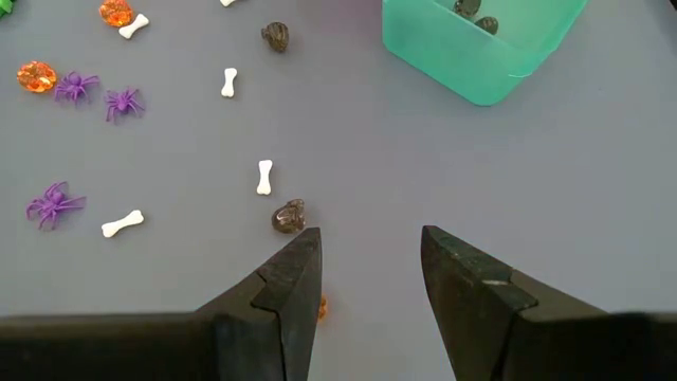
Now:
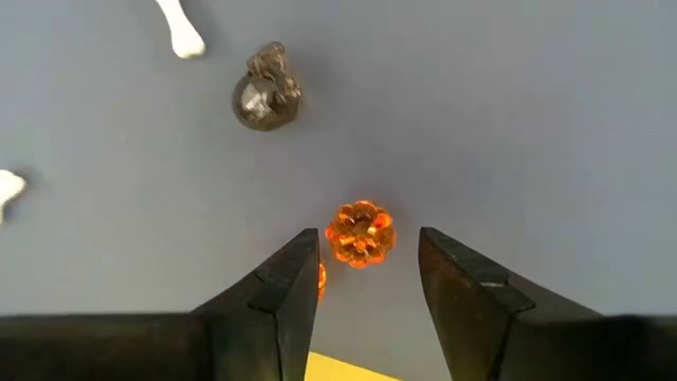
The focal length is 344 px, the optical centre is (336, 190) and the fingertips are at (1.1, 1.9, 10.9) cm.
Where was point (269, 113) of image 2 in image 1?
[289, 222]
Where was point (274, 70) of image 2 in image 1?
[298, 207]
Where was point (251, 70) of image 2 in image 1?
[287, 204]
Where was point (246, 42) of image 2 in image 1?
[288, 197]
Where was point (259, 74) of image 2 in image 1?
[291, 207]
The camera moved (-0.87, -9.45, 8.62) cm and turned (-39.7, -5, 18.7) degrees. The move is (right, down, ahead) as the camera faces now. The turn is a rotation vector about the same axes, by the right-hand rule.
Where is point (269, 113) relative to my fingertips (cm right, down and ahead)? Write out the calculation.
Match in image 1: (289, 222)
Lens distortion: small
With the camera's turn undone = (289, 222) rotated by (39.7, 5, -18.7) degrees = (284, -27)
Parallax in y = -27 - 113 = -140 px
Pixels from centre = -27 - 190 = -217 px
Depth = (focal length * move down - pixels from centre * move ahead) / parallax = (344 * (-9.45) - (-217) * 8.62) / (-140) = (-3250.8 - (-1870.54)) / (-140) = -1380.26 / (-140) = 9.9 cm
Right of the camera = (x - centre x) * depth / focal length = (269 - 336) * 9.9 / 344 = -1.9 cm
Down from the camera = (y - centre y) * depth / focal length = (113 - 190) * 9.9 / 344 = -2.2 cm
From the fingertips = (right, down, depth) - fingertips = (-1.9, -2.2, 9.9) - (1.1, 1.9, 10.9) = (-3.0, -4.1, -1.0) cm
Would the fingertips close on that exact spot? no
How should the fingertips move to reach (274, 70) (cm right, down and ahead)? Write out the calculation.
Match in image 1: (298, 207)
Lens distortion: small
With the camera's turn undone = (298, 207) rotated by (39.7, 5, -18.7) degrees = (287, -51)
Parallax in y = -51 - 70 = -121 px
Pixels from centre = -51 - 190 = -241 px
Depth = (focal length * move down - pixels from centre * move ahead) / parallax = (344 * (-9.45) - (-241) * 8.62) / (-121) = (-3250.8 - (-2077.42)) / (-121) = -1173.38 / (-121) = 9.7 cm
Right of the camera = (x - centre x) * depth / focal length = (274 - 336) * 9.7 / 344 = -1.7 cm
Down from the camera = (y - centre y) * depth / focal length = (70 - 190) * 9.7 / 344 = -3.4 cm
From the fingertips = (right, down, depth) - fingertips = (-1.7, -3.4, 9.7) - (1.1, 1.9, 10.9) = (-2.8, -5.3, -1.2) cm
Would the fingertips close on that exact spot? no
